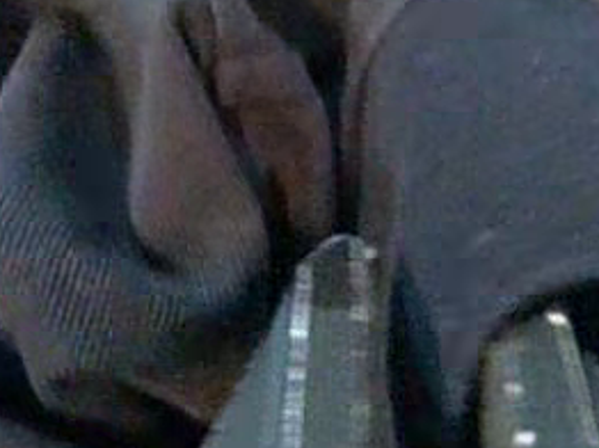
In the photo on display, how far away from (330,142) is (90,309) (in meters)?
0.037

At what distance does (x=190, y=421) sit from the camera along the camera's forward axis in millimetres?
104

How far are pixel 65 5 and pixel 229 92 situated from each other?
0.104 ft

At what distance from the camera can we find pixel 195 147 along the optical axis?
110 mm

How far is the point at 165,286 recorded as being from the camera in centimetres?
10.1

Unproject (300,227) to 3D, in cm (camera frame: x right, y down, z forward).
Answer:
(0.0, 0.0, 11.4)

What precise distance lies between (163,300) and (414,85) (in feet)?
0.122

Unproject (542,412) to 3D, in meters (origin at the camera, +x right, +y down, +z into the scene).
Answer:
(0.018, 0.014, 0.068)

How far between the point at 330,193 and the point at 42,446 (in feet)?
0.142

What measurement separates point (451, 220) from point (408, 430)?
1.9 centimetres

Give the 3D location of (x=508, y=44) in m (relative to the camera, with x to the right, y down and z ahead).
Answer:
(0.024, -0.020, 0.103)

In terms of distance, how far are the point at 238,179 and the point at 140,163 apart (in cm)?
1.2

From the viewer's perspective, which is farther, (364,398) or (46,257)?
(46,257)

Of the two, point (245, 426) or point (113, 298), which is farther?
point (113, 298)

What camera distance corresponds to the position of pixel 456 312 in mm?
76

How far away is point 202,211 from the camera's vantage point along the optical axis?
10.7cm

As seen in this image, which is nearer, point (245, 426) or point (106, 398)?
point (245, 426)

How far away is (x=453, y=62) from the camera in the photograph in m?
0.105

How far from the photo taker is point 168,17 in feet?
0.380

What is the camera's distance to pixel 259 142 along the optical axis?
0.116 meters

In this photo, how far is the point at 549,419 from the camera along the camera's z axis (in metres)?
0.067
